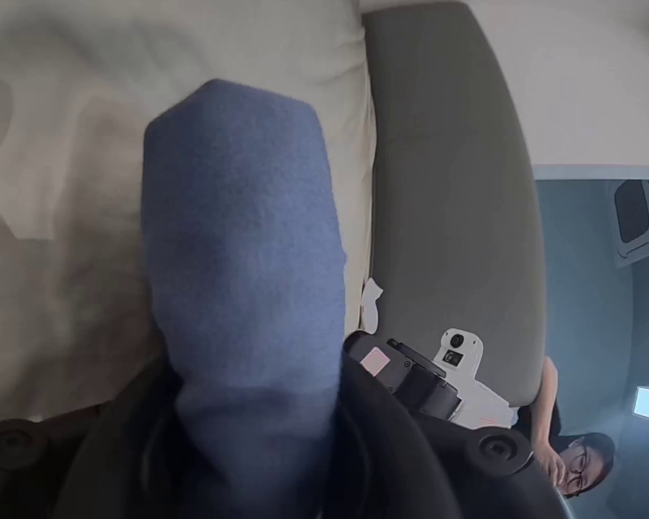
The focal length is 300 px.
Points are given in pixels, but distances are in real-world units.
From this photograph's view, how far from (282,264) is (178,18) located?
138mm

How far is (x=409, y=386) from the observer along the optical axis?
9.18 inches

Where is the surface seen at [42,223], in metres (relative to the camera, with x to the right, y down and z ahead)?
(-0.087, -0.007, 0.064)

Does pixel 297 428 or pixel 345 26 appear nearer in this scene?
pixel 297 428

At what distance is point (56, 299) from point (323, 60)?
0.42 metres

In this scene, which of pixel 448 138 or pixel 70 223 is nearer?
pixel 70 223

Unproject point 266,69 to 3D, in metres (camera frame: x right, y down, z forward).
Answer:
(-0.040, -0.148, 0.197)

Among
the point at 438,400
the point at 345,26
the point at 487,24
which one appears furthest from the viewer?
the point at 487,24

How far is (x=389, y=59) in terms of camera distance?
938 mm

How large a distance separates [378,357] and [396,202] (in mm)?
654

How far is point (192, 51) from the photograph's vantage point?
0.12 meters

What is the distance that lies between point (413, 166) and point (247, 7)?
0.75 m

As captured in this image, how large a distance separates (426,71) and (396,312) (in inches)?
31.89

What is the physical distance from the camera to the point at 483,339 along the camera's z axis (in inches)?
27.52

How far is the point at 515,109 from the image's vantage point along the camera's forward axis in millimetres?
785

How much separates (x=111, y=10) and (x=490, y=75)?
113.4cm

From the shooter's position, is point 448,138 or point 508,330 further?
point 448,138

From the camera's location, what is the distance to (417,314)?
0.76 m

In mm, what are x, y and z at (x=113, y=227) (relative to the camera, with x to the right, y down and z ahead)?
(-79, -10, 92)

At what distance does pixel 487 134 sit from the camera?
2.559 ft

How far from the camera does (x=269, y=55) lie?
0.20m

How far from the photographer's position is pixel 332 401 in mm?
74

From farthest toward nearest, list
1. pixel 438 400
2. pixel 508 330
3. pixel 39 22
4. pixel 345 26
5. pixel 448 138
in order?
pixel 448 138 > pixel 508 330 > pixel 345 26 > pixel 438 400 > pixel 39 22
